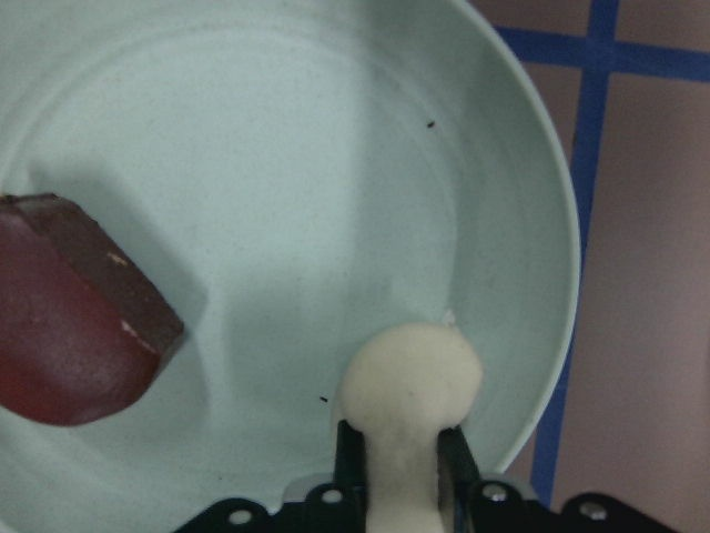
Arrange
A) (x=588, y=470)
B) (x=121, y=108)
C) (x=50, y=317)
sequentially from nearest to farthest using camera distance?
(x=50, y=317) → (x=121, y=108) → (x=588, y=470)

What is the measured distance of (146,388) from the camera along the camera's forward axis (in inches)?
5.33

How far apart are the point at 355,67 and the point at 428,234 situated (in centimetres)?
5.7

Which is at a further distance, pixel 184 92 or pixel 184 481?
pixel 184 481

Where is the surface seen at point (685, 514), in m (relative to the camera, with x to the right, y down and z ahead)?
(0.132, 0.101, 0.207)

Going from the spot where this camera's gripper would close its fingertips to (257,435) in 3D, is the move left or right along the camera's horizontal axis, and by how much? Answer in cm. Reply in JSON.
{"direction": "left", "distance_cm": 4.7}

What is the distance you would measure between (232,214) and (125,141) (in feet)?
0.123

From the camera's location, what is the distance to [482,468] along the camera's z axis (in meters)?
0.169

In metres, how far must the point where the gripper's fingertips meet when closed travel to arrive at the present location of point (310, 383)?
0.037

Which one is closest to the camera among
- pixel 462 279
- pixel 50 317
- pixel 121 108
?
pixel 50 317

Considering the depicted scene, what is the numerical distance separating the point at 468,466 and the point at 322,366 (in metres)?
0.063

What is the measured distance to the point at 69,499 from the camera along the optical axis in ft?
0.527

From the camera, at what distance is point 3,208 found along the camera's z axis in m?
0.122

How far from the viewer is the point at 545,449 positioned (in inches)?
7.61

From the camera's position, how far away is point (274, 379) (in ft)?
0.567

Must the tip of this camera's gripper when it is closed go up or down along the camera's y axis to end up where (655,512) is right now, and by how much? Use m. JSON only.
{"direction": "down", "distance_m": 0.041}

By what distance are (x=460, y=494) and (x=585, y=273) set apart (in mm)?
98

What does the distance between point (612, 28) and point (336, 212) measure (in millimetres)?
109

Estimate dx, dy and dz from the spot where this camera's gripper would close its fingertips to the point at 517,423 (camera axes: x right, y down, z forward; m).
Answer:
(0.039, -0.007, 0.006)

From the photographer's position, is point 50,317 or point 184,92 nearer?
point 50,317

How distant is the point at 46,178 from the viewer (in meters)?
0.152

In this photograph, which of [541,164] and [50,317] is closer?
[50,317]

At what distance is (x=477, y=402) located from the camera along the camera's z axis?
17.5cm

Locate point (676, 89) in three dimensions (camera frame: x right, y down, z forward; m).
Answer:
(0.108, -0.060, 0.175)

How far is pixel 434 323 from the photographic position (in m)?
0.172

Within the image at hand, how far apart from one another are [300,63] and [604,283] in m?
0.129

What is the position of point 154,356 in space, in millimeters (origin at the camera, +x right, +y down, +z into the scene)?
(-53, 24, 133)
